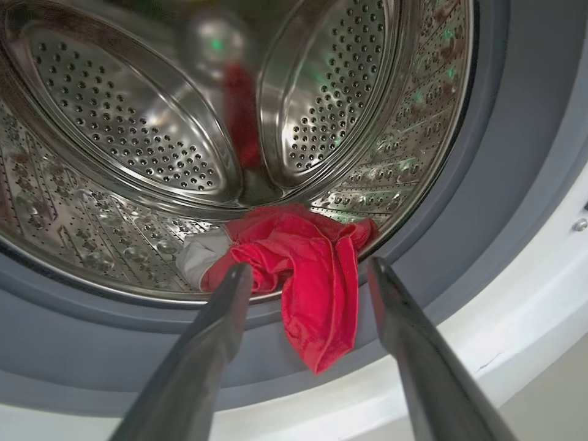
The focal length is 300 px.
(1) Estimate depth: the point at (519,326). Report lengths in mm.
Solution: 199 mm
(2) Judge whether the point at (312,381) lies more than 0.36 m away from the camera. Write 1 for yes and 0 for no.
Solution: 0
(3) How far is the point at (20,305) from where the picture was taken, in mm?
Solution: 162 mm
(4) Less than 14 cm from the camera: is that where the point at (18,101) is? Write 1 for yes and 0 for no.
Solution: 0
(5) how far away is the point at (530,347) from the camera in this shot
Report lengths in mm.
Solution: 212 mm
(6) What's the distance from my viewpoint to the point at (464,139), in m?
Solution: 0.16 m
